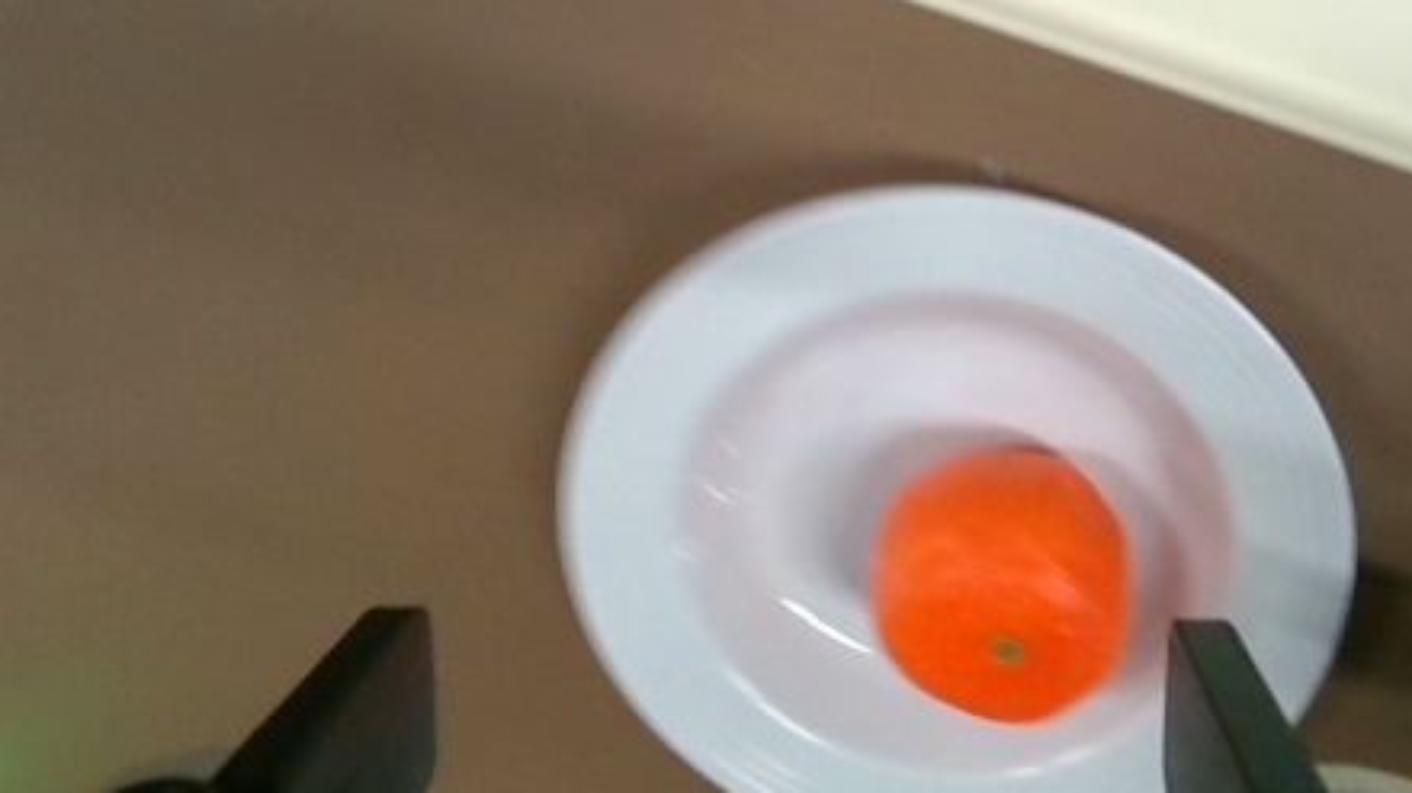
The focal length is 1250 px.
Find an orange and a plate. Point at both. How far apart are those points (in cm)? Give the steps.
Orange: at (1002, 547), depth ~ 32.4 cm
Plate: at (864, 332), depth ~ 35.2 cm
Gap in the image plane ~ 6.5 cm
Depth gap = 35.2 - 32.4 = 2.8 cm
Total distance = sqrt(gap in the image plane**2 + depth gap**2) = sqrt(6.5**2 + 2.8**2) = 7.1 cm
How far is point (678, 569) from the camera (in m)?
0.374
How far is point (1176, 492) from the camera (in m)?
0.357
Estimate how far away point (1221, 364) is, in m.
0.328
